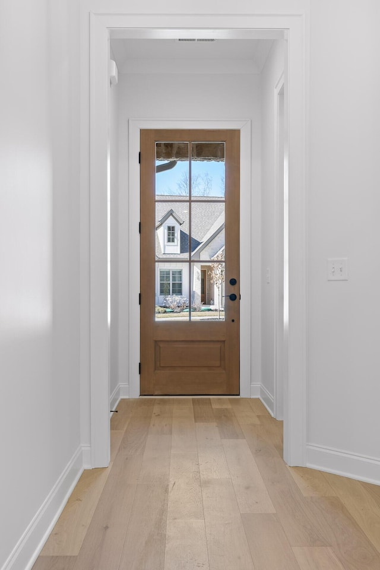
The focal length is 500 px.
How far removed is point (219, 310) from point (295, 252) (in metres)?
1.70

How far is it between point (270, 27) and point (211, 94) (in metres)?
1.64

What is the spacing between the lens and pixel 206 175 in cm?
425

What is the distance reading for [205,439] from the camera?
3.08 meters

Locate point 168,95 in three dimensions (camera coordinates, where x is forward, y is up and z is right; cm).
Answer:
(421, 161, -18)

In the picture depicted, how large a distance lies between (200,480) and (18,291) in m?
1.41

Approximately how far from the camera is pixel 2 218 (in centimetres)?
144

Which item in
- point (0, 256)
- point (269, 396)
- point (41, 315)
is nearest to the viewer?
point (0, 256)

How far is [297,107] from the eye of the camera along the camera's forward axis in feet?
8.63

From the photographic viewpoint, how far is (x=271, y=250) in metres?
3.76

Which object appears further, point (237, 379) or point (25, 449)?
point (237, 379)

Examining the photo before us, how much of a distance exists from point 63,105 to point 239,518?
1.94 meters

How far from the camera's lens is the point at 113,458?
2.74 m

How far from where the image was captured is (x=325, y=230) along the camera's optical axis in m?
2.59

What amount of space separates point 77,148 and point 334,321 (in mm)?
1597

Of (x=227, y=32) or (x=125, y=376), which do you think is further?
(x=125, y=376)

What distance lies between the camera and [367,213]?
245cm

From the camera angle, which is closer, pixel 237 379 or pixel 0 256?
pixel 0 256

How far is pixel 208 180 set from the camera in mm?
4254

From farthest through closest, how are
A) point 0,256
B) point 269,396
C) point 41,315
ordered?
point 269,396
point 41,315
point 0,256

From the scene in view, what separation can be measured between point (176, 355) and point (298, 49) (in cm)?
256

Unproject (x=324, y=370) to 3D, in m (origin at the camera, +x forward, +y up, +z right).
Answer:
(2.61, -0.45, 0.71)

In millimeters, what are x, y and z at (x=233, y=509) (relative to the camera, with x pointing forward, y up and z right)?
(2125, -960, 187)
